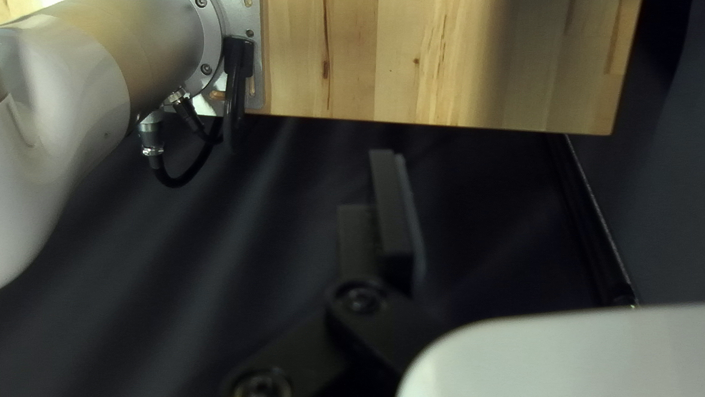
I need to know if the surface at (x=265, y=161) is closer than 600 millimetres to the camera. no
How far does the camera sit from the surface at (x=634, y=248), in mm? about 680 millimetres
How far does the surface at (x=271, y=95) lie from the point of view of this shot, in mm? about 539 millimetres
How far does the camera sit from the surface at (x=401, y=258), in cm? about 10.9 centimetres
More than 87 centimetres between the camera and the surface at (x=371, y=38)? no
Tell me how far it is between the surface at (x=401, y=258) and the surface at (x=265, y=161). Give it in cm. about 83.8 centimetres
